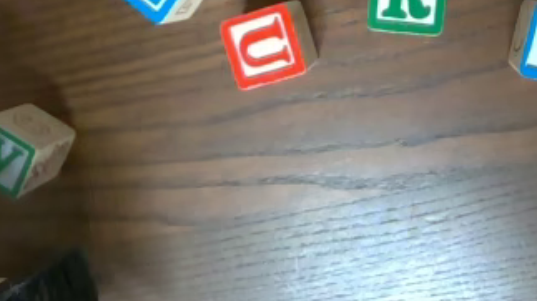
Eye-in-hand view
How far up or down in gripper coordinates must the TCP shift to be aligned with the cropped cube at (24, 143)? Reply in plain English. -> The TCP, moving up or down in the tool frame to center on the cropped cube at (24, 143), needs to go 5.9 cm down.
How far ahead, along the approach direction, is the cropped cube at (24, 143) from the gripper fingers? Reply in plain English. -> For the fingertips to be even with the cropped cube at (24, 143), the arm must advance 13.7 cm.
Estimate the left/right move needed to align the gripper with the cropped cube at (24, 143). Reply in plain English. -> The off-center distance of the cropped cube at (24, 143) from the gripper centerline is 15.0 cm to the left.
